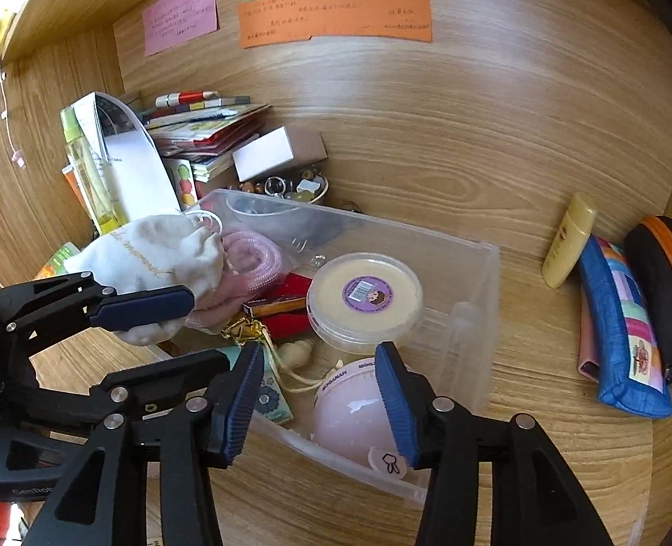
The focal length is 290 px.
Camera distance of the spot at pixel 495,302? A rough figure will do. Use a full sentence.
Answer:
In this image, the depth of the spot at pixel 495,302 is roughly 0.14 m.
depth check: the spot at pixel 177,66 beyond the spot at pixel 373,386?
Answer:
Yep.
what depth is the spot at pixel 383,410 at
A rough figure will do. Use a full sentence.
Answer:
Looking through the camera, the spot at pixel 383,410 is about 0.11 m away.
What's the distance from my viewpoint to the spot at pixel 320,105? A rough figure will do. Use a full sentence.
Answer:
Relative to the camera, the spot at pixel 320,105 sits at a depth of 0.27 m.
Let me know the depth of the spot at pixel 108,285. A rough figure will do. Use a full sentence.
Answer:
The range from the camera to the spot at pixel 108,285 is 0.13 m.
